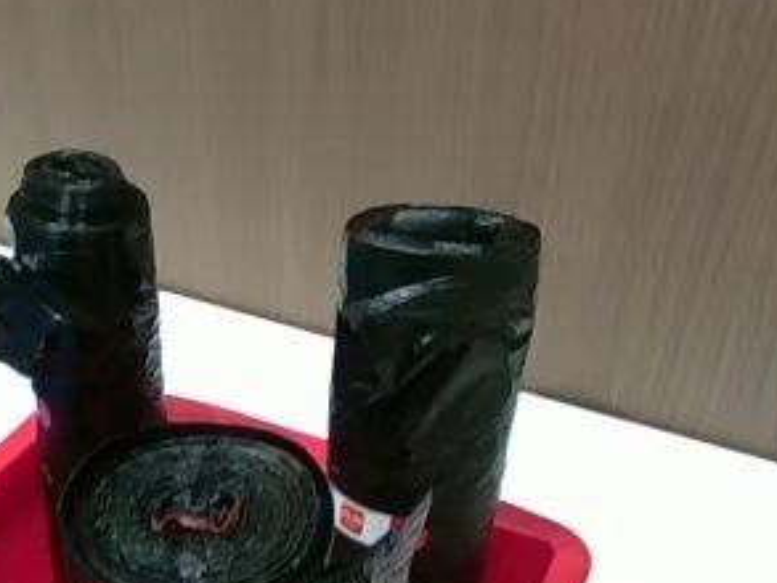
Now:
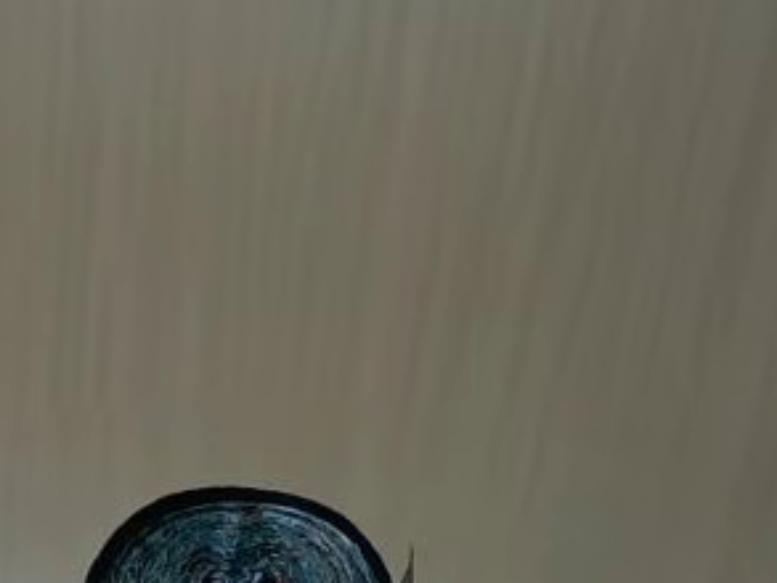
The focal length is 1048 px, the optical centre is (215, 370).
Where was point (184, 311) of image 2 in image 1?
out of view
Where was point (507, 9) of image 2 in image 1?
out of view
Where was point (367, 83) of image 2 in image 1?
out of view
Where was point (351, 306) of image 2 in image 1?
out of view
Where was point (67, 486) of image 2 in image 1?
out of view
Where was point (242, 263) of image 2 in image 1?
out of view
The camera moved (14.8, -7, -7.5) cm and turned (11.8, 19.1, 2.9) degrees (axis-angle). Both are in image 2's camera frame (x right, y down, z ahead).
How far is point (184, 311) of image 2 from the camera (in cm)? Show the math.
Same point in image 1: out of view, so can't triangulate
Estimated depth ≈ 44.0 cm
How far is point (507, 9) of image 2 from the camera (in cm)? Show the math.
Same point in image 1: out of view, so can't triangulate
Estimated depth ≈ 36.9 cm
